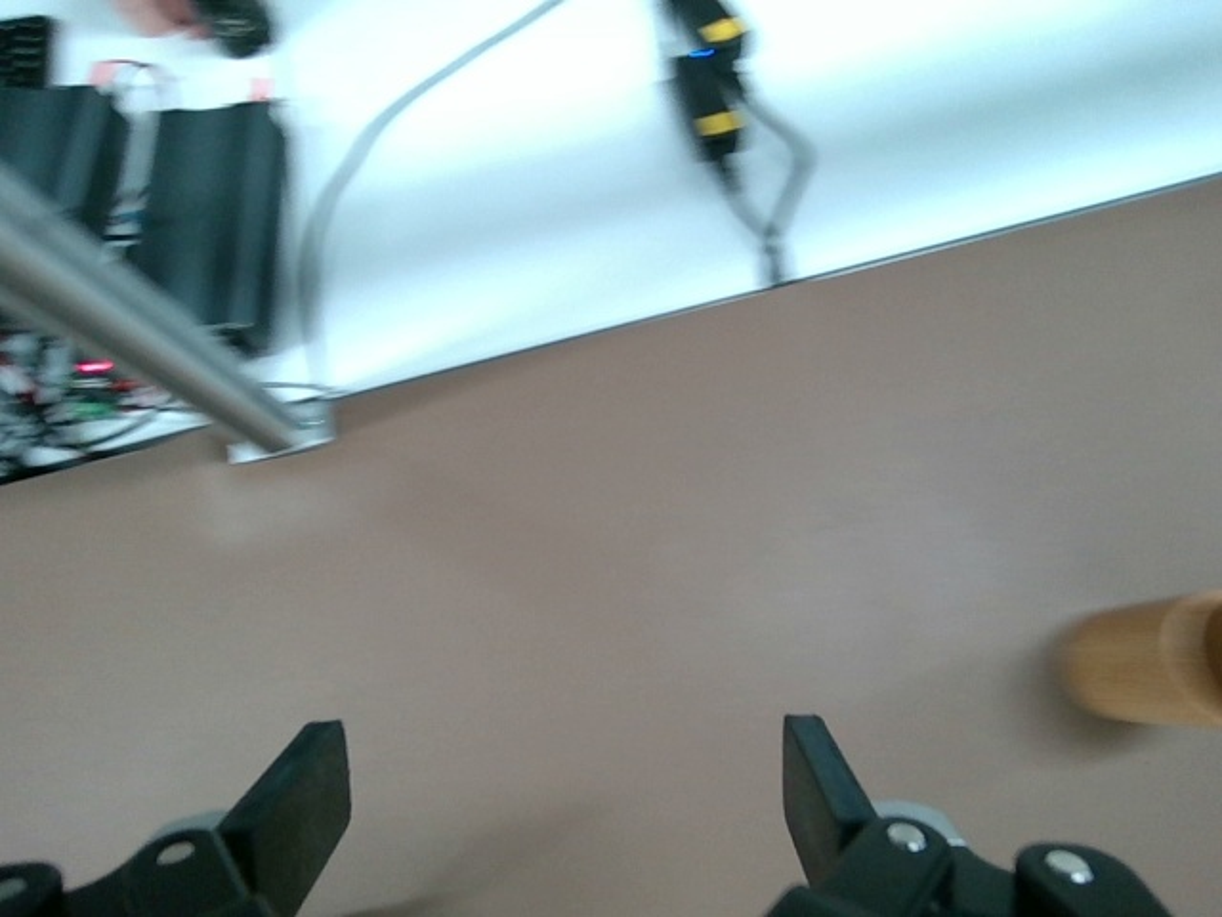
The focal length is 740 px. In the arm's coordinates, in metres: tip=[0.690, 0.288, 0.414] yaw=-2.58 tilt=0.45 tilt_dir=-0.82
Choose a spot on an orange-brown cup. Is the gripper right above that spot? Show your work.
Orange-brown cup: at (1158, 658)
Going straight down, the gripper lands at: (648, 713)
Offset right in the picture ~ 0.315 m
Offset up in the picture ~ 0.026 m
Picture right, in the arm's axes = (cos(yaw), sin(yaw)) = (cos(-2.58), sin(-2.58)) = (-0.846, -0.533)
Picture up, in the arm's axes = (-sin(yaw), cos(yaw)) = (0.533, -0.846)
Move = offset right * picture right + offset up * picture up = 0.315 * (-0.846, -0.533) + 0.026 * (0.533, -0.846) = (-0.253, -0.190) m
Goal = tip + move = (0.690, 0.288) + (-0.253, -0.190) = (0.437, 0.098) m
Distance to move = sqrt((-0.253)**2 + (-0.190)**2) = 0.316 m
Lined up (within 0.02 m)? 0.316 >= 0.02, so no
